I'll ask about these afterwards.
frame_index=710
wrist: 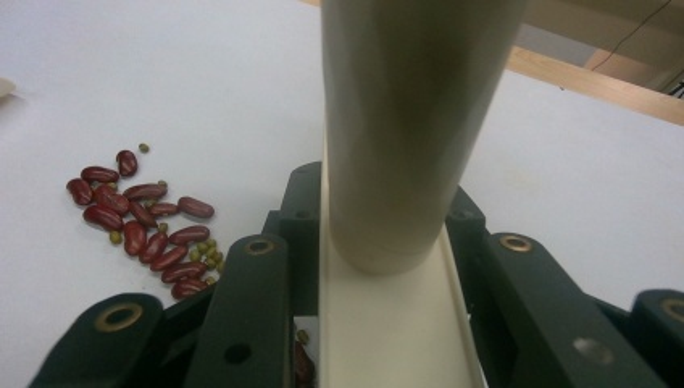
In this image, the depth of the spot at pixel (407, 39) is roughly 4.3cm.
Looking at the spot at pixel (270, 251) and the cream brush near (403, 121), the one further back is the spot at pixel (270, 251).
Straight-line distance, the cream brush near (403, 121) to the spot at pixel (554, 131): 26.2cm.
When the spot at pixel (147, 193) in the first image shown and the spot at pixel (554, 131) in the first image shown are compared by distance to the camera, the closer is the spot at pixel (147, 193) in the first image shown.
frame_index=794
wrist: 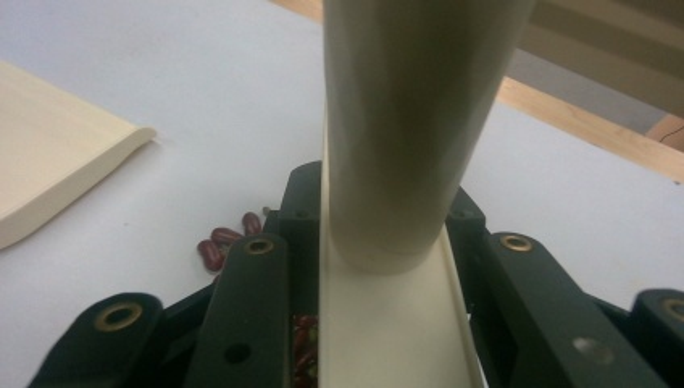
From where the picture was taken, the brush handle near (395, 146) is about 5.5cm away.
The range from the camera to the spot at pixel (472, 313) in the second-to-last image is 7.9cm.
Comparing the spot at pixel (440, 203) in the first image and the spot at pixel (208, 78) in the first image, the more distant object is the spot at pixel (208, 78) in the first image.
